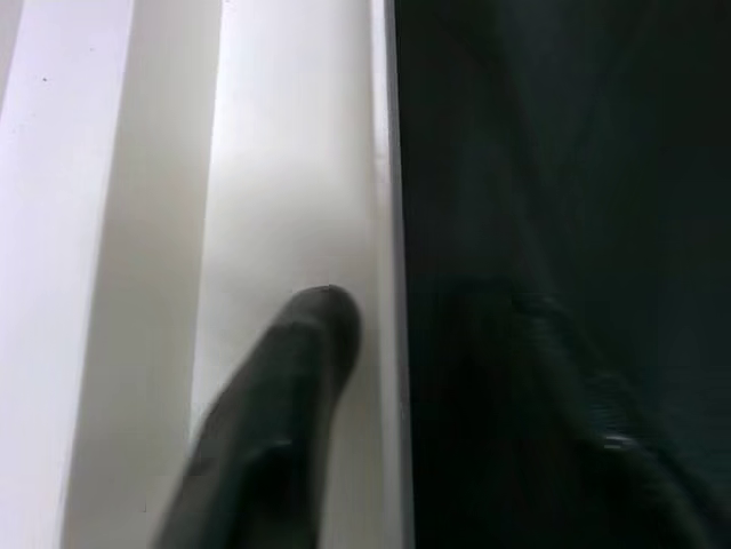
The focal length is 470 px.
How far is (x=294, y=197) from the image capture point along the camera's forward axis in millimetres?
141

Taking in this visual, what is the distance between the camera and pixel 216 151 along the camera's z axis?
6.06 inches

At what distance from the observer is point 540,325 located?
7.1 cm

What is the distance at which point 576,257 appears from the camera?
113 mm

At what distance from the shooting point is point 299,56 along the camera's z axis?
158 millimetres

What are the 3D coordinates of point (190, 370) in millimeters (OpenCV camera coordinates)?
(-48, 25, 122)

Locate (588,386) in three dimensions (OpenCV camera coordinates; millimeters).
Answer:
(29, 15, 62)

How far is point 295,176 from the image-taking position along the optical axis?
0.143 m

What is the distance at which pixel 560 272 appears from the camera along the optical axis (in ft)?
0.366

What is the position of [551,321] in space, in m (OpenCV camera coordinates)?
(0.027, 0.007, 0.071)

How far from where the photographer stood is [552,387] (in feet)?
0.210

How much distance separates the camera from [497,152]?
126 mm
